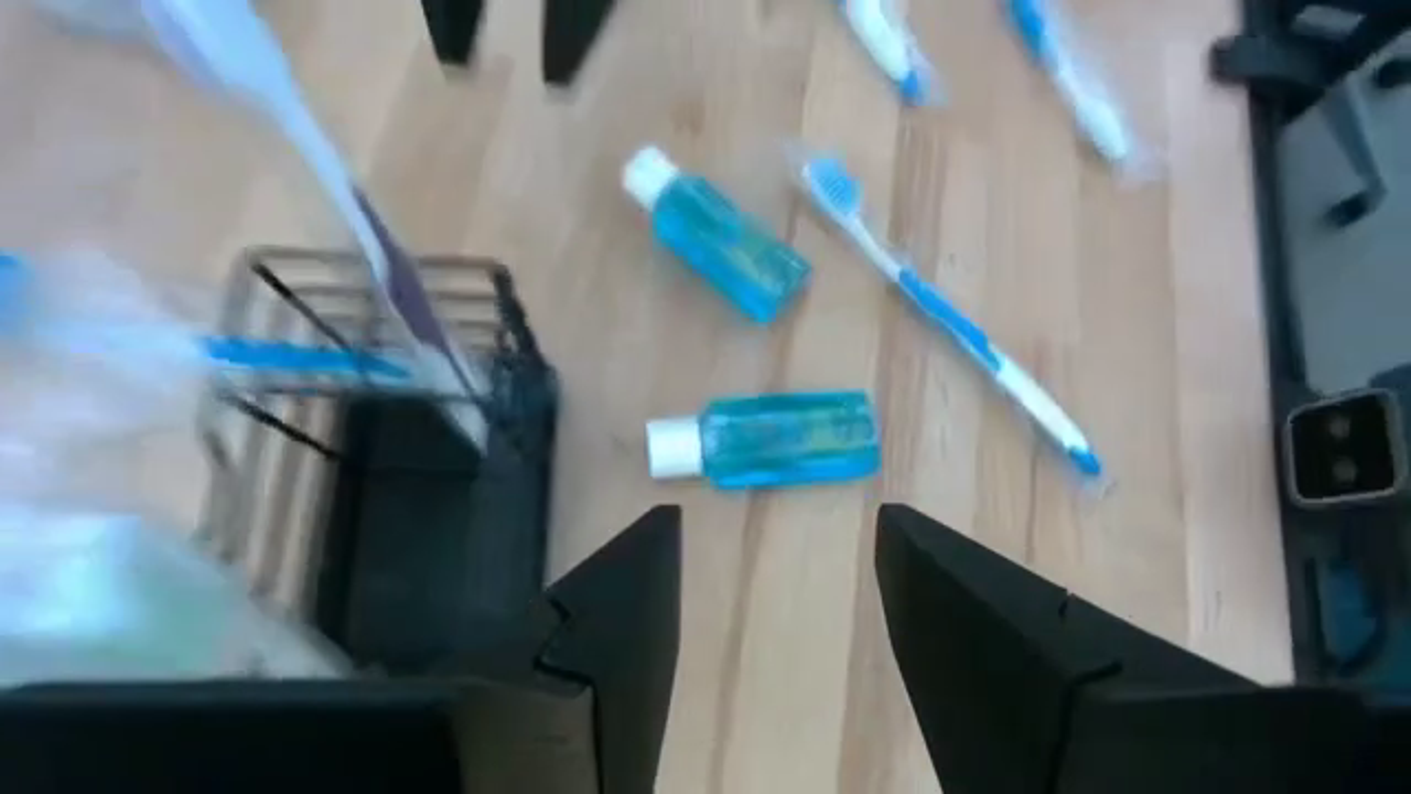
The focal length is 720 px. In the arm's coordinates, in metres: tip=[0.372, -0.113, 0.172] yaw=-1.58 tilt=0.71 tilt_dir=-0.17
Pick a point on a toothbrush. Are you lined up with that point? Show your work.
Toothbrush: pixel (949, 320)
Spot straight below the gripper: (678, 608)
Gap right in the image ≈ 0.116 m
Gap up in the image ≈ 0.121 m
Image right, in the arm's axes = (cos(yaw), sin(yaw)) = (cos(-1.58), sin(-1.58)) = (-0.009, -1.000)
Image up, in the arm's axes = (-sin(yaw), cos(yaw)) = (1.000, -0.009)
Move = gap right · image right + gap up · image up = 0.116 · (-0.009, -1.000) + 0.121 · (1.000, -0.009) = (0.120, -0.117) m
Target = tip + move = (0.372, -0.113) + (0.120, -0.117) = (0.492, -0.230) m
Distance to move = √(0.120² + (-0.117)²) = 0.168 m
Lined up (within 0.02 m)? 0.168 ≥ 0.02, so no
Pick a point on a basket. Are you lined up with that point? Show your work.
Basket: pixel (431, 477)
Spot straight below the gripper: (678, 608)
Gap right in the image ≈ -0.096 m
Gap up in the image ≈ 0.049 m
Image right, in the arm's axes = (cos(yaw), sin(yaw)) = (cos(-1.58), sin(-1.58)) = (-0.009, -1.000)
Image up, in the arm's axes = (-sin(yaw), cos(yaw)) = (1.000, -0.009)
Move = gap right · image right + gap up · image up = -0.096 · (-0.009, -1.000) + 0.049 · (1.000, -0.009) = (0.050, 0.096) m
Target = tip + move = (0.372, -0.113) + (0.050, 0.096) = (0.422, -0.017) m
Distance to move = √(0.050² + 0.096²) = 0.108 m
Lined up (within 0.02 m)? 0.108 ≥ 0.02, so no
